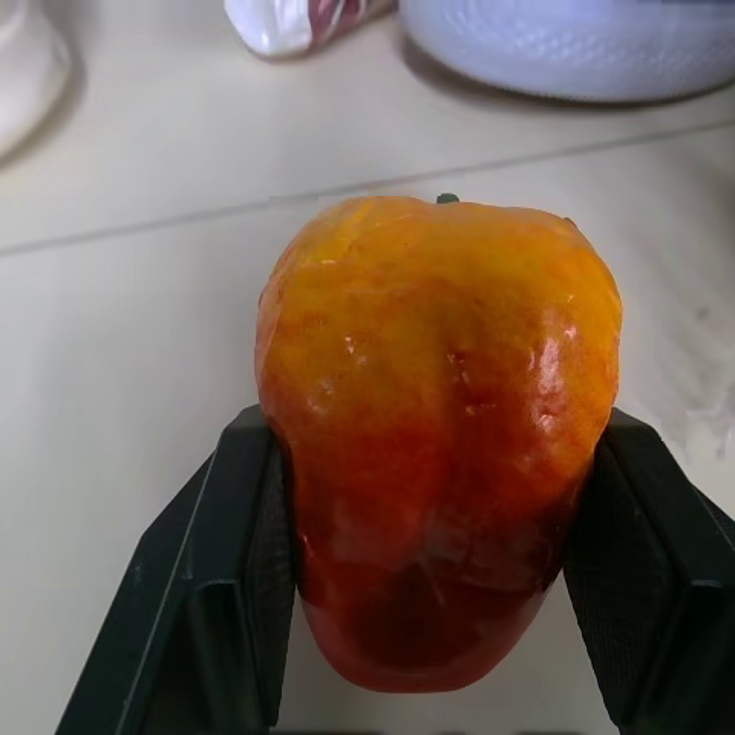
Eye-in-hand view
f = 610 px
Find the true width of the red-orange fruit. A rough figure will do. Spell it out.
four centimetres

Work out how long the red-orange fruit is. A rough figure will do. Spell it out.
seven centimetres

